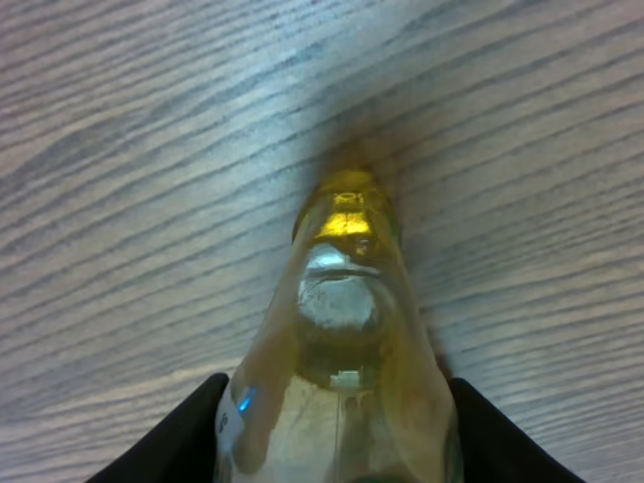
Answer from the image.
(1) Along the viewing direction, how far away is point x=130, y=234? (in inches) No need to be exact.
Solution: 8 in or so.
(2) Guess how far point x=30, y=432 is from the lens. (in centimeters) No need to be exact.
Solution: Point x=30, y=432 sits about 24 cm away.
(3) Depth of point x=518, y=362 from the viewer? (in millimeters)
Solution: About 205 mm.
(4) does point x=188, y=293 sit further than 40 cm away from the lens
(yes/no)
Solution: no
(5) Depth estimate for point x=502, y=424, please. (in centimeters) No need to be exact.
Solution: Estimated at 7 cm.
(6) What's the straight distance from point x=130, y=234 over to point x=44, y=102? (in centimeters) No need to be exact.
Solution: It comes to 6 cm.
